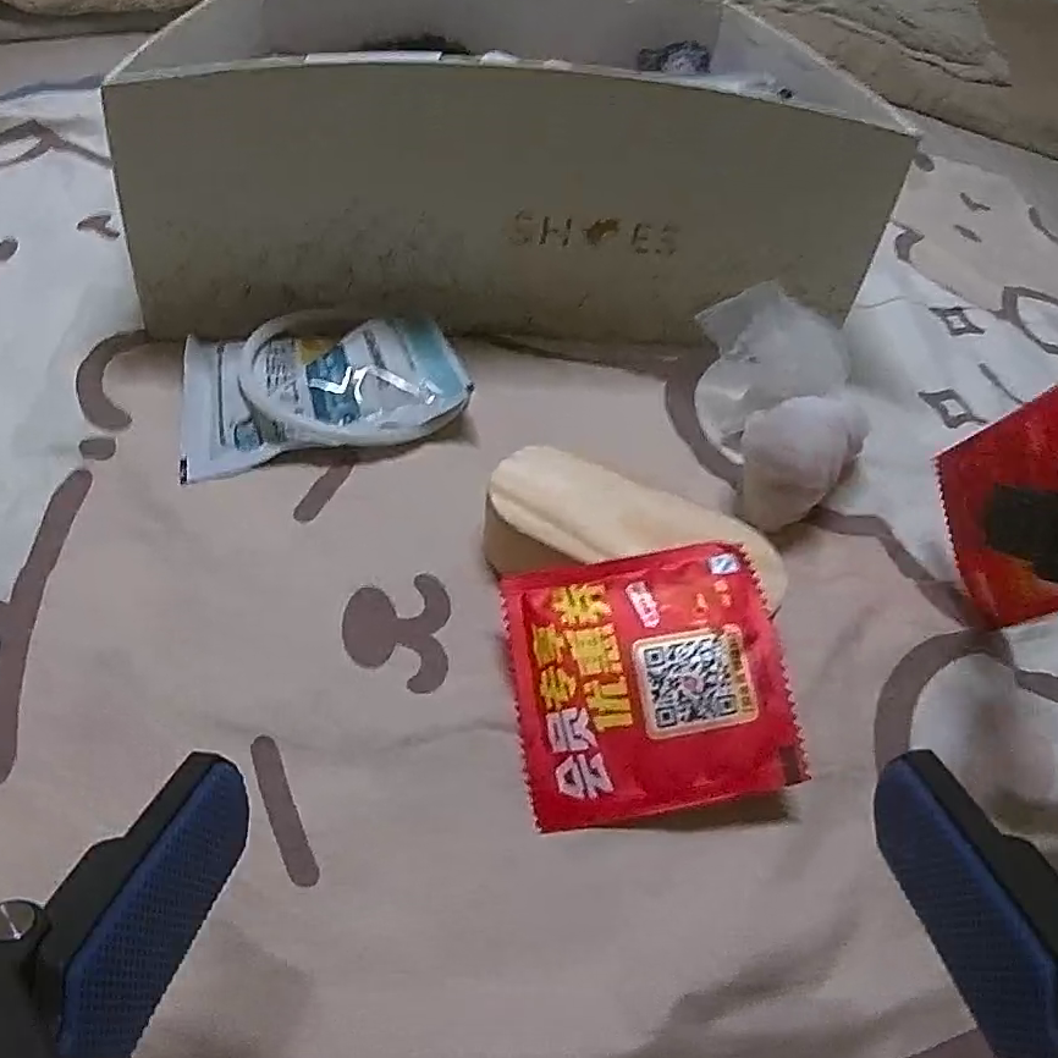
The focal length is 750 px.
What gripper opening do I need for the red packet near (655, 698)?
~6.3 centimeters
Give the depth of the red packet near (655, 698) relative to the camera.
~16.8 centimeters
